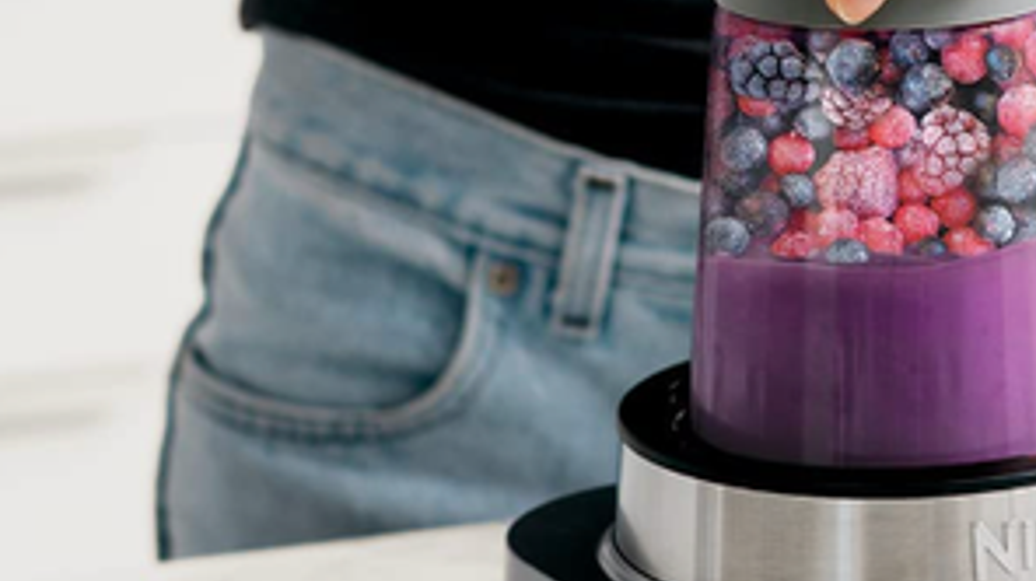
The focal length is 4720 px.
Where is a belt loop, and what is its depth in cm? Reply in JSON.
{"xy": [589, 253], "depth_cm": 148.6}
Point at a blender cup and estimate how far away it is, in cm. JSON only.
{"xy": [894, 222], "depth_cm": 117.6}
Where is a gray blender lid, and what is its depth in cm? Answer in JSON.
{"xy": [911, 1], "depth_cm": 115.8}
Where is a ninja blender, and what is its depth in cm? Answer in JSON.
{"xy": [897, 551], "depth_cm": 115.8}
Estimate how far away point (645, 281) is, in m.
1.488
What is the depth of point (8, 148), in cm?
222.3
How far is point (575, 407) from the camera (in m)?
1.496
